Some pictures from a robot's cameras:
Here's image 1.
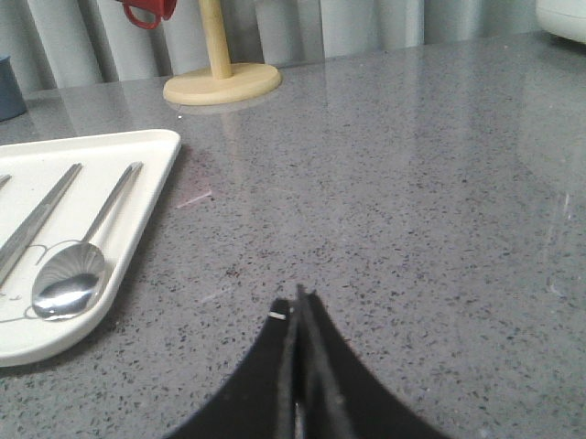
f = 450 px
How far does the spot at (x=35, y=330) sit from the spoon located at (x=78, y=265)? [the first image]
4.1 cm
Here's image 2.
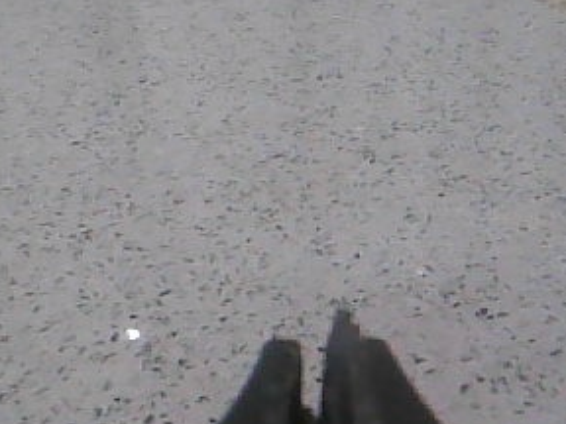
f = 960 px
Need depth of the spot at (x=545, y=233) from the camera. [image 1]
24.5 cm
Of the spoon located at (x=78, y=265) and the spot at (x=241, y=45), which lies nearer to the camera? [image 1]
the spoon located at (x=78, y=265)
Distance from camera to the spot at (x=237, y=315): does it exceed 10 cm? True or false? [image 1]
true
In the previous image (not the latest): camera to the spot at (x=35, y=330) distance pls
22.0 cm
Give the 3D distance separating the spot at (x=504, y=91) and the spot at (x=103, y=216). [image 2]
14.0 cm
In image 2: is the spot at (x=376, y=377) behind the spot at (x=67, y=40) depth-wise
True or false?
false
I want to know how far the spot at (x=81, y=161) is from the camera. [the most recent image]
30.1 cm
